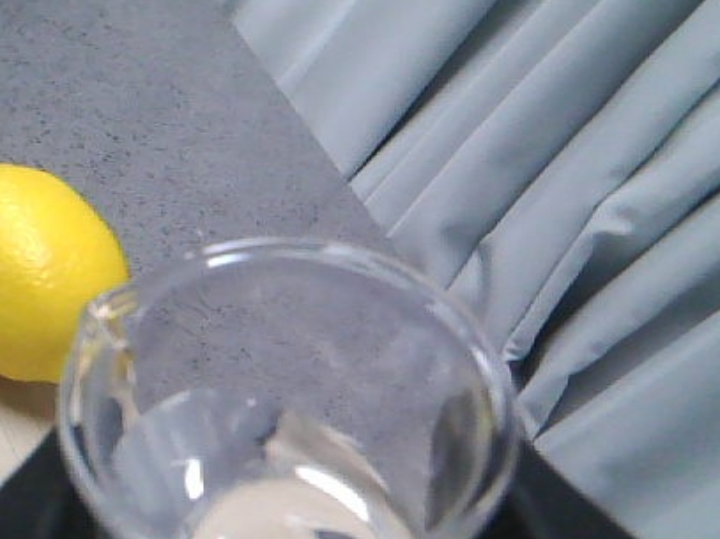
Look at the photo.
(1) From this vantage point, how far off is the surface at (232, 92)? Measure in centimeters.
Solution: 63.8
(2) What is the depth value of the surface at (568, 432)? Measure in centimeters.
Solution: 58.0
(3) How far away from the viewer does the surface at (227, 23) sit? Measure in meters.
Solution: 0.720
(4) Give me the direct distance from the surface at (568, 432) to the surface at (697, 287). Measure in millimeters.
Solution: 125
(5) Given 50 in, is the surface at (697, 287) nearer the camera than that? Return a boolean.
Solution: true
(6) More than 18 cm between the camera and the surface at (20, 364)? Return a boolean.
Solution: true
